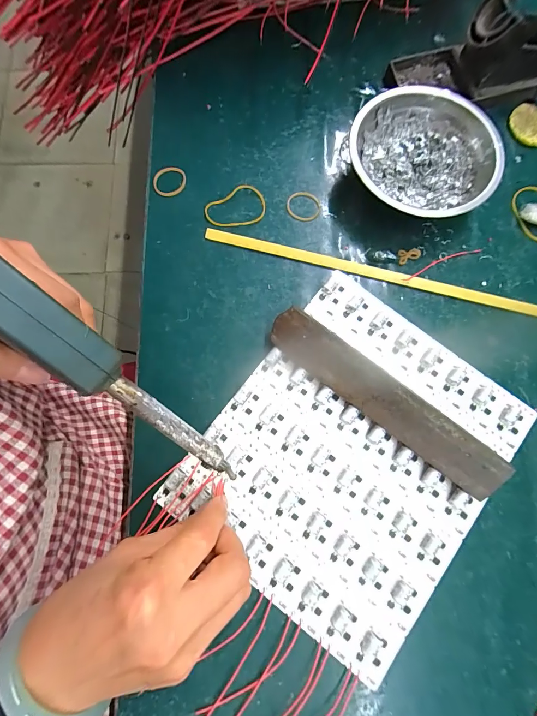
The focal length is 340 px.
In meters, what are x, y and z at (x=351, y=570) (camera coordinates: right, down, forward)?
(0.061, 0.156, 0.248)

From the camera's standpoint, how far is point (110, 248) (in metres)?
1.129

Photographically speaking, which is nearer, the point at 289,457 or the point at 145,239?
the point at 289,457

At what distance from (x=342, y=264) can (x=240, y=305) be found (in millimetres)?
98

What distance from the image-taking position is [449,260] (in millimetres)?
304

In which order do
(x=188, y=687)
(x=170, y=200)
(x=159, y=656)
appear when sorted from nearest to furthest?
(x=159, y=656), (x=188, y=687), (x=170, y=200)

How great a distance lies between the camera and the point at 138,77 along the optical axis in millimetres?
340

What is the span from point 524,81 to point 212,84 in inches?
11.75

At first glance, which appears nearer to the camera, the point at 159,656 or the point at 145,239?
the point at 159,656

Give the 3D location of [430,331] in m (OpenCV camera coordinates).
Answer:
(0.140, -0.023, 0.290)

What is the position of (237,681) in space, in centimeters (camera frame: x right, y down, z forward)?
(-2.1, 22.3, 23.2)

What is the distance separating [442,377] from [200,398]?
201 mm

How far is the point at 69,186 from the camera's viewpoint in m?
1.137

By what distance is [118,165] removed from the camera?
42.18 inches

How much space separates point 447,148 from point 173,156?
0.255 meters

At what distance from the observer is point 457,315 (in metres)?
0.294

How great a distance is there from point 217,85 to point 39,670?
1.521ft

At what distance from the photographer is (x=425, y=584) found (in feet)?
0.813

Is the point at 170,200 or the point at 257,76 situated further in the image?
the point at 257,76

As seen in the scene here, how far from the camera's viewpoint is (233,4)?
0.339 metres

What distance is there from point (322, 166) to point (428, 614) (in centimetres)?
38.4

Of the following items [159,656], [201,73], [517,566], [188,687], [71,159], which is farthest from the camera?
[71,159]

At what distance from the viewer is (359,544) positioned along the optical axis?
0.251 m
